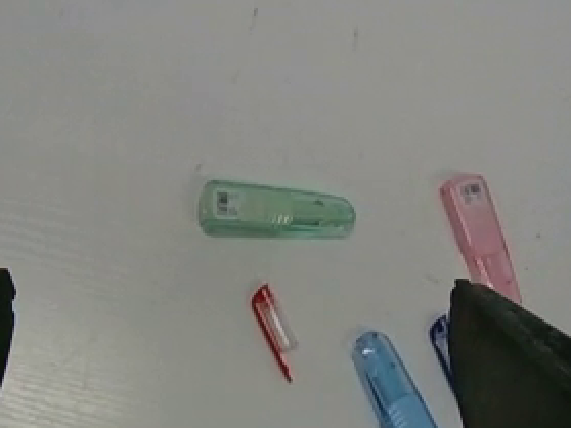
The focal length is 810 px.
Of pixel [33, 377] and pixel [434, 177], the shallower in depth is pixel [33, 377].
Of pixel [510, 46] and pixel [177, 328], the shallower in depth is pixel [177, 328].
Of pixel [207, 265] and pixel [522, 343], the shallower in depth is pixel [522, 343].
The distance from the camera to pixel [350, 234] is 443 millimeters.
A string stretched from pixel [522, 343] to pixel [207, 265] would measure 313 millimeters.
